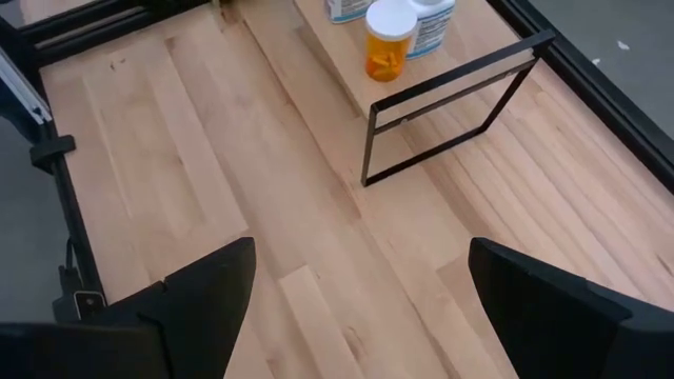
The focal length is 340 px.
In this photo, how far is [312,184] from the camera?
47.6 cm

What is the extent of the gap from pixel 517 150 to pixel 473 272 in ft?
1.48

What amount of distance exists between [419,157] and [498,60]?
0.593 feet

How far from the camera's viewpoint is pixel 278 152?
19.46 inches

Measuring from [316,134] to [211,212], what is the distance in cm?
18.4

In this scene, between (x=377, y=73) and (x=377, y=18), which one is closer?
(x=377, y=18)

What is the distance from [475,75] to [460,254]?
22.3 cm

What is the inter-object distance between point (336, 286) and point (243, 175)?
200mm

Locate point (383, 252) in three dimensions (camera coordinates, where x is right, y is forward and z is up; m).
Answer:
(0.063, 0.442, -0.077)

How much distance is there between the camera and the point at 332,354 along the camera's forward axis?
15.79 inches

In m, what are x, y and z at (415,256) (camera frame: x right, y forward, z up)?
(0.104, 0.440, -0.083)

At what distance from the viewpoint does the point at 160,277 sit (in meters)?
0.43

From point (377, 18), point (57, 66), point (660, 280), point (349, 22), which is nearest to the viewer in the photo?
point (377, 18)

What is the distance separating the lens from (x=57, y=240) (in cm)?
44.6

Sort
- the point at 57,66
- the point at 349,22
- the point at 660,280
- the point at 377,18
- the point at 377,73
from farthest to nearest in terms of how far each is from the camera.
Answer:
1. the point at 57,66
2. the point at 660,280
3. the point at 349,22
4. the point at 377,73
5. the point at 377,18

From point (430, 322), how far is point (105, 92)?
58.4 cm

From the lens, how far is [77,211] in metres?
0.47

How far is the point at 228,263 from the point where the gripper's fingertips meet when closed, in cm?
4.4

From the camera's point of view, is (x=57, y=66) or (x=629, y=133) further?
(x=57, y=66)

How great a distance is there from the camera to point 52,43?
55.5cm

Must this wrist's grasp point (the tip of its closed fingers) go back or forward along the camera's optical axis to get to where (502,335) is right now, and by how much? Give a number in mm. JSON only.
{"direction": "back", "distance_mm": 19}

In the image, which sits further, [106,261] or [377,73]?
[106,261]

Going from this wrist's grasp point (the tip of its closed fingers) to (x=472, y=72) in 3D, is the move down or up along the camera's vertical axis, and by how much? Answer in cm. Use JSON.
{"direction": "up", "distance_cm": 13.2}

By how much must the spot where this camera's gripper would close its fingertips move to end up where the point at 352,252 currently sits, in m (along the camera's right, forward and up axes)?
(0.012, 0.334, -0.059)

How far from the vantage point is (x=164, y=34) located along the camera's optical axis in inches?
22.67

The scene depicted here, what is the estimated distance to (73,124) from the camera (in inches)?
20.33

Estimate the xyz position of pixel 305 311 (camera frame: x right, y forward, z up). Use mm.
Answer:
(-35, 418, -145)
